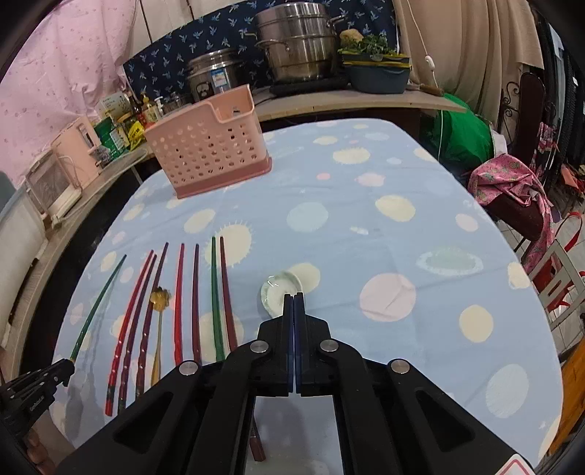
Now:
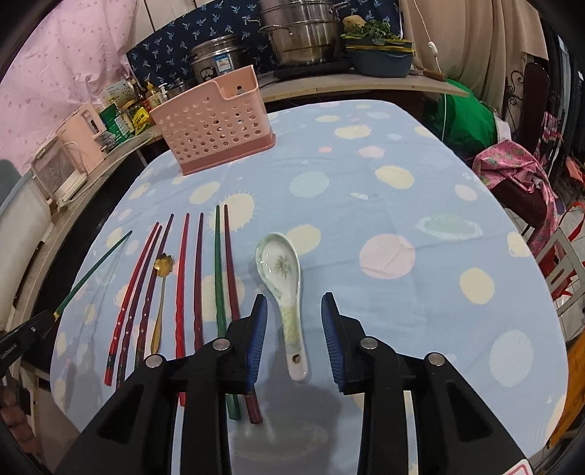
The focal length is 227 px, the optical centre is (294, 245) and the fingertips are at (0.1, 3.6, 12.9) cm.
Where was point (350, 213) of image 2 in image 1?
[350, 250]
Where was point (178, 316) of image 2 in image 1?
[177, 354]
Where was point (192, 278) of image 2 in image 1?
[189, 314]
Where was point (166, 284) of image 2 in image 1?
[162, 319]
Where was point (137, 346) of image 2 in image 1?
[137, 381]
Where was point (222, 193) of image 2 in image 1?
[218, 223]
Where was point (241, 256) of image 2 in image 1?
[239, 295]
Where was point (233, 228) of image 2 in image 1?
[230, 264]
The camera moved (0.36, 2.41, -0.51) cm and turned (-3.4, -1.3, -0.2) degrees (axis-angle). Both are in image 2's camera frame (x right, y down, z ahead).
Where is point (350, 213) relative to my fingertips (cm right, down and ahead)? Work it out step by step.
Same point in image 1: (350, 250)
Lens distortion: small
Without the rotation = (350, 250) rotated by (3.4, 1.3, 0.2) degrees = (356, 237)
Parallax in y = 237 - 213 = 24 px
Pixels from centre = 237 - 245 = -8 px
Depth = (focal length × move down - pixels from centre × move ahead) / parallax = (227 × 2.41 - (-8) × (-0.51)) / 24 = (547.07 - 4.08) / 24 = 542.99 / 24 = 22.6 cm
Right of the camera ≈ 5.8 cm
Down from the camera ≈ -3.3 cm
From the fingertips = (right, down, depth) - fingertips = (5.8, -3.3, 22.6) - (0.1, 3.6, 12.9) = (5.7, -6.9, 9.7) cm
Between the fingers? no
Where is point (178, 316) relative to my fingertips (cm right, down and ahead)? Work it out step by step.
Same point in image 1: (177, 354)
Lens distortion: too large to triangulate
Estimated depth ≈ 18.4 cm
Right of the camera ≈ -10.7 cm
Down from the camera ≈ 6.6 cm
From the fingertips = (right, down, depth) - fingertips = (-10.7, 6.6, 18.4) - (0.1, 3.6, 12.9) = (-10.8, 3.0, 5.5) cm
Between the fingers? no
